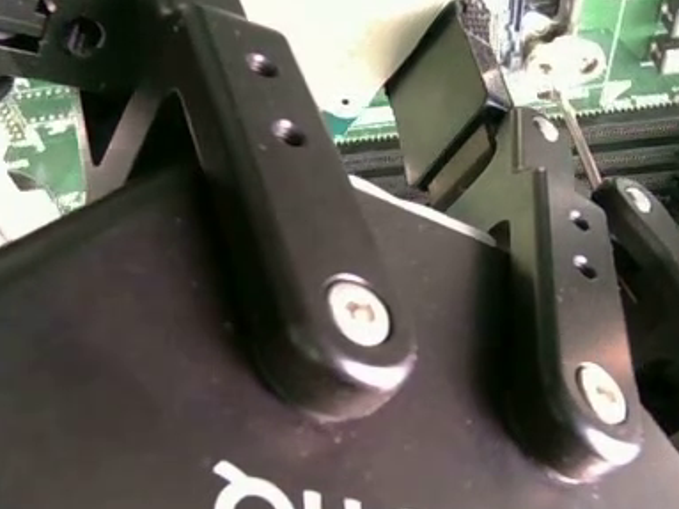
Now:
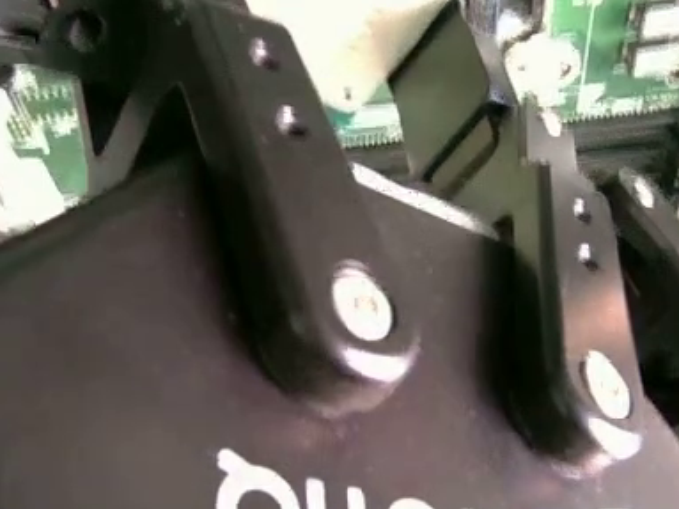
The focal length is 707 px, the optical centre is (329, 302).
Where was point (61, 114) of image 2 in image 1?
[55, 113]
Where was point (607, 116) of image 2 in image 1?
[631, 108]
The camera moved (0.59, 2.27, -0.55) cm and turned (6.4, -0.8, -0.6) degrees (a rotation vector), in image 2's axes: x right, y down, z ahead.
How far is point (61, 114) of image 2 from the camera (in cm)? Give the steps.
Same point in image 1: (55, 113)
Lens distortion: small
With the camera's turn undone = (55, 113) rotated by (-6.4, 0.8, 0.6) degrees = (74, 194)
Parallax in y = 194 - 114 = 80 px
Pixels from centre = 194 - 302 = -108 px
Depth = (focal length * move down - pixels from centre * move ahead) / parallax = (707 * 2.27 - (-108) * (-0.55)) / 80 = (1604.89 - 59.4) / 80 = 1545.49 / 80 = 19.3 cm
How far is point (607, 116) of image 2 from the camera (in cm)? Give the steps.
Same point in image 1: (631, 108)
Lens distortion: small
With the camera's turn undone = (631, 108) rotated by (-6.4, 0.8, 0.6) degrees = (637, 193)
Parallax in y = 193 - 116 = 77 px
Pixels from centre = 193 - 302 = -109 px
Depth = (focal length * move down - pixels from centre * move ahead) / parallax = (707 * 2.27 - (-109) * (-0.55)) / 77 = (1604.89 - 59.95) / 77 = 1544.94 / 77 = 20.1 cm
